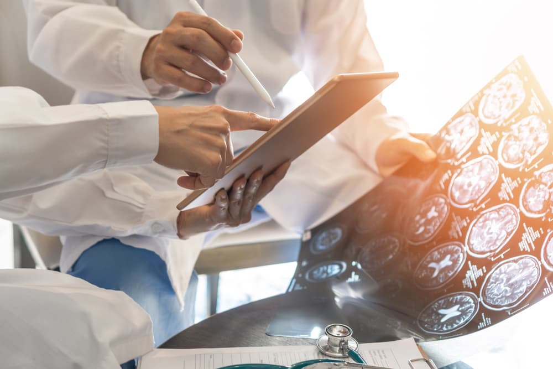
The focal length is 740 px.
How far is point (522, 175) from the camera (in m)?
0.911
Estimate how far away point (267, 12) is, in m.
1.162
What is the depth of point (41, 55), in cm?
107.2
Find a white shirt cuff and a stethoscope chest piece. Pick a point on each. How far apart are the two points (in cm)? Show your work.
White shirt cuff: pixel (131, 133), depth ≈ 76.8 cm
Stethoscope chest piece: pixel (337, 341), depth ≈ 80.2 cm
Gap across the image ≈ 30.9 cm
Depth gap = 80.2 − 76.8 = 3.4 cm
Distance = √(gap across the image² + depth gap²) = √(30.9² + 3.4²) = 31.1 cm
